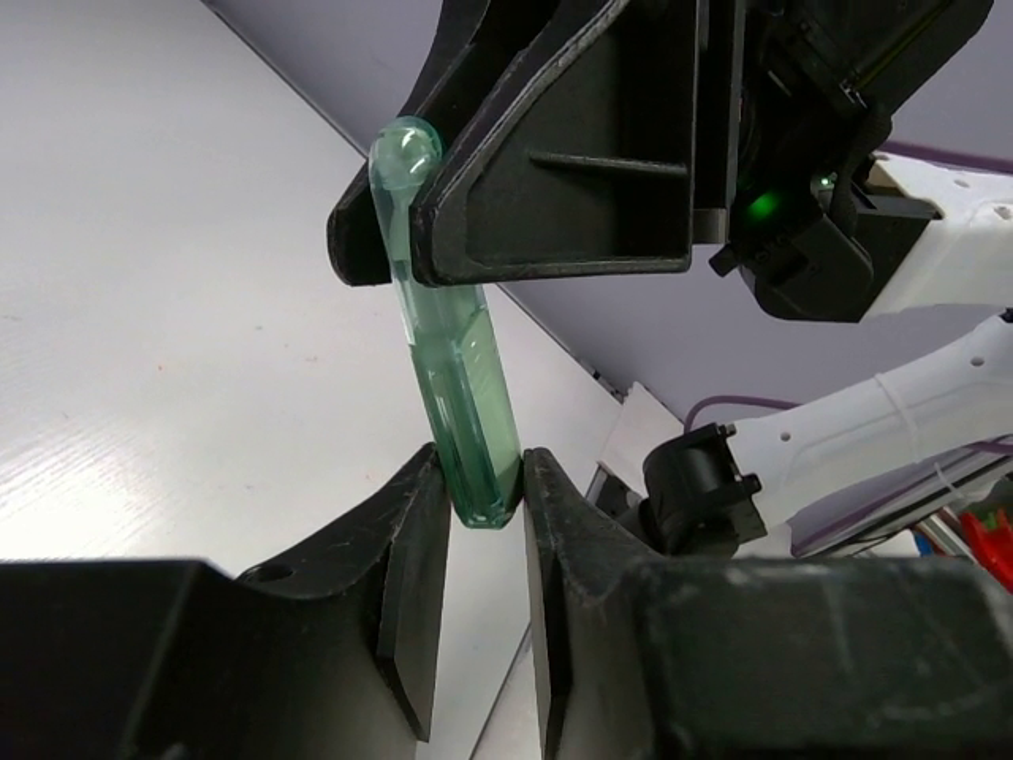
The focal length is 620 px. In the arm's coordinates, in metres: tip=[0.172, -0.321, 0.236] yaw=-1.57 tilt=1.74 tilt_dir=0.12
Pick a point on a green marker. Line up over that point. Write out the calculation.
Green marker: pixel (455, 355)
Spot straight below the gripper: (486, 456)
Gap right in the picture ≈ -0.026 m
Gap up in the picture ≈ -0.009 m (as if seen from straight overhead; perspective puts the point's pixel above the landing spot)
Picture right, in the arm's axes = (cos(yaw), sin(yaw)) = (cos(-1.57), sin(-1.57)) = (0.001, -1.000)
Picture up, in the arm's axes = (-sin(yaw), cos(yaw)) = (1.000, 0.001)
Move = gap right * picture right + gap up * picture up = -0.026 * (0.001, -1.000) + (-0.009) * (1.000, 0.001) = (-0.009, 0.026) m
Goal = tip + move = (0.172, -0.321) + (-0.009, 0.026) = (0.163, -0.295) m
Distance to move = sqrt((-0.009)^2 + 0.026^2) = 0.028 m
Lined up before moving (within 0.02 m)? 0.028 >= 0.02, so no
